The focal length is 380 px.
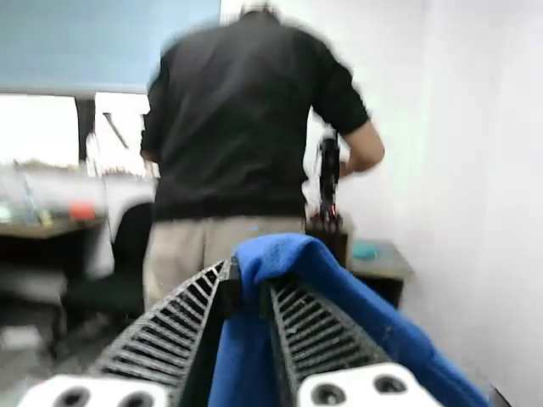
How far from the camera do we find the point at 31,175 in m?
2.07

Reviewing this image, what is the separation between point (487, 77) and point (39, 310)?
8.014 ft

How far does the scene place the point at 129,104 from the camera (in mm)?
2007

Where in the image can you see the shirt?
(288,255)

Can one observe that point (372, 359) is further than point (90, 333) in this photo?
No

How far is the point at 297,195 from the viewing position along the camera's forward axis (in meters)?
0.79

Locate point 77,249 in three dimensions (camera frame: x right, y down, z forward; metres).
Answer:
(-0.978, 0.271, 2.070)

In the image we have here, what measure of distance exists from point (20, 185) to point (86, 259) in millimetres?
514

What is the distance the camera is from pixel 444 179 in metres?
1.64

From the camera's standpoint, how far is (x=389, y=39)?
5.713 ft

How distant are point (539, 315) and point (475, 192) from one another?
57.4 cm

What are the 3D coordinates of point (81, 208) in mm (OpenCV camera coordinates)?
(-943, 48, 2042)

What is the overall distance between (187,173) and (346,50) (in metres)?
1.30

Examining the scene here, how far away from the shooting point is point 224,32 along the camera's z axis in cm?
79.5

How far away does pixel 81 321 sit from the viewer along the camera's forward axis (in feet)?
6.33

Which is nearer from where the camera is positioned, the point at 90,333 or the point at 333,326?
the point at 333,326

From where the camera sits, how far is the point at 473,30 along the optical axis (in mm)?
1616

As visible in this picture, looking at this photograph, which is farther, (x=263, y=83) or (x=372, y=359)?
(x=263, y=83)
